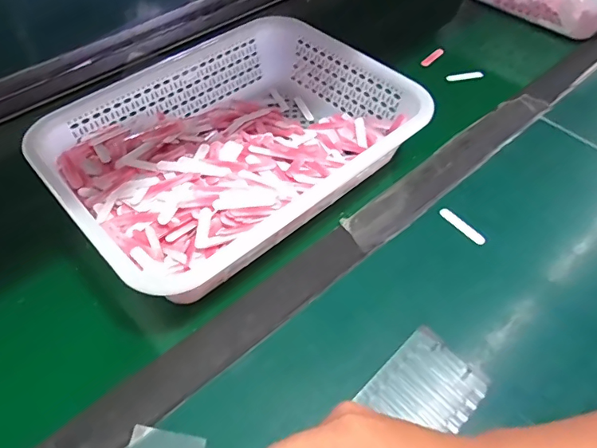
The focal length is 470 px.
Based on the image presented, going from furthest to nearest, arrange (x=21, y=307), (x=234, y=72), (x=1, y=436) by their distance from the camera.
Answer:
(x=234, y=72), (x=21, y=307), (x=1, y=436)

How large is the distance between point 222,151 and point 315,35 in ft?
0.72

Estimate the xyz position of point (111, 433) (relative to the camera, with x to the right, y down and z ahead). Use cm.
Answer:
(-14.2, 15.7, 35.6)

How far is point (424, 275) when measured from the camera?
0.45 m

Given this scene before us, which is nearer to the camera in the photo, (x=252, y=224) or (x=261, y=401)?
(x=261, y=401)

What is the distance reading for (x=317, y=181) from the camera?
0.48 metres

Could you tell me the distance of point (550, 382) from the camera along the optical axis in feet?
1.33

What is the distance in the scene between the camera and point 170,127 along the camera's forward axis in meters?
0.51

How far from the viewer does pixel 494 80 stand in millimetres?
860

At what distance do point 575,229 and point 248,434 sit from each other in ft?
1.25

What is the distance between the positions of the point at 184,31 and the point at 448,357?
588mm

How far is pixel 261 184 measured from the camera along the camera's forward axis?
444 millimetres

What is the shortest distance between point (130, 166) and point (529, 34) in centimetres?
67.4

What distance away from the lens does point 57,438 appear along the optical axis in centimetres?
35.4

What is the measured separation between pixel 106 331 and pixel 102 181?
14.2 cm

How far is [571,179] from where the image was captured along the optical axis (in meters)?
0.54

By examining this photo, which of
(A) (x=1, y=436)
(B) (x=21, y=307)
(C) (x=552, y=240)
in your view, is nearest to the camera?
(A) (x=1, y=436)

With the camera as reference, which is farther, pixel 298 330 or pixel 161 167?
pixel 161 167

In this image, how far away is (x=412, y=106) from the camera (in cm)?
51.0

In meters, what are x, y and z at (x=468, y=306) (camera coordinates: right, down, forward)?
(0.152, 0.073, 0.441)

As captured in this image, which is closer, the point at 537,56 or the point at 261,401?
the point at 261,401

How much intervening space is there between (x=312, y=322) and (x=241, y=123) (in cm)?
26.1

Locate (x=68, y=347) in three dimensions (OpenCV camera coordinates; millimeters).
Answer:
(-207, 110, 417)
